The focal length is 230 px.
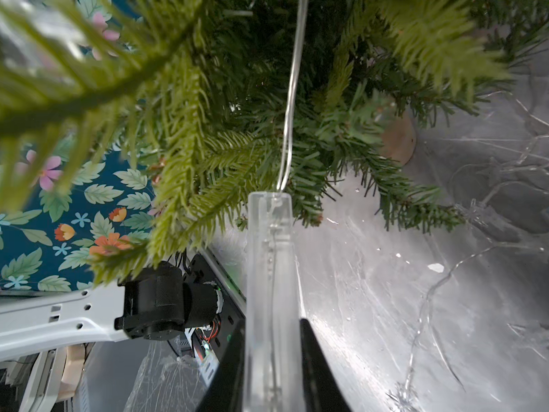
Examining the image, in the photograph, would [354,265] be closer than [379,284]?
No

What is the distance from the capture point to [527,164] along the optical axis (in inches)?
8.87

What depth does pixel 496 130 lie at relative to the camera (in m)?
0.245

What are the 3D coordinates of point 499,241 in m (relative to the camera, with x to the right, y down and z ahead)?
(0.210, 0.031, 0.223)

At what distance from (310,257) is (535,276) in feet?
0.689

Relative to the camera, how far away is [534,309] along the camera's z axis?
0.201 metres

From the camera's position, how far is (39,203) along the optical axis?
1.465ft

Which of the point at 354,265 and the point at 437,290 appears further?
the point at 354,265

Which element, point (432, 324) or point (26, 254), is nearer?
point (432, 324)

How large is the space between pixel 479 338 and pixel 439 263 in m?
0.065

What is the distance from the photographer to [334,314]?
29.0 cm

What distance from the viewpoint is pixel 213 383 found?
62 millimetres

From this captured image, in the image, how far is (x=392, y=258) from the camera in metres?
0.270

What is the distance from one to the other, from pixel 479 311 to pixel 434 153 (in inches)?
6.15

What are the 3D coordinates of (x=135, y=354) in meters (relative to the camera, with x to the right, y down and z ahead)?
(-0.301, 0.299, 0.496)

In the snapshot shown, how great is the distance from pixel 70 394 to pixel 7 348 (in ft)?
1.770

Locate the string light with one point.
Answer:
[291,106]

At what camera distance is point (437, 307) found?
23.6 cm
